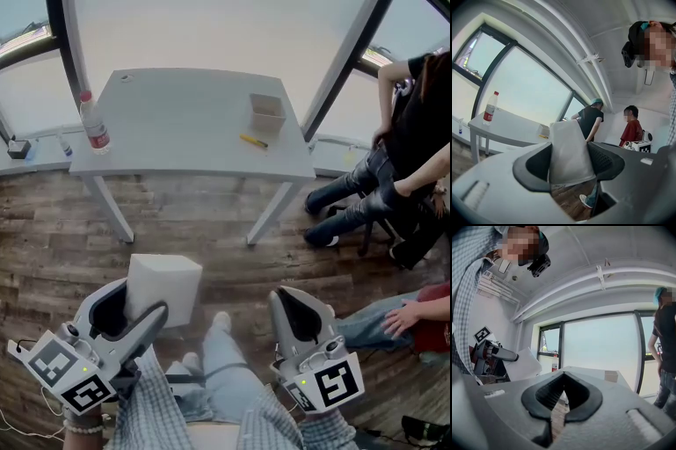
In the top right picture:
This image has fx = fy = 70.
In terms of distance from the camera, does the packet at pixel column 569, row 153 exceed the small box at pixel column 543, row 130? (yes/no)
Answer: No
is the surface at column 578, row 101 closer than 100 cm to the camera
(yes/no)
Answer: No
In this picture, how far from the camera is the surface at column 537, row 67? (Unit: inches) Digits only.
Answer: 45
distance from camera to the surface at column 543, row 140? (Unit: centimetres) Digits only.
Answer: 58
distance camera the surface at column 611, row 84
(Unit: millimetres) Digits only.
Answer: 2623
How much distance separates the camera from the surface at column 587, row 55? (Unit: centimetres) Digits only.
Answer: 78
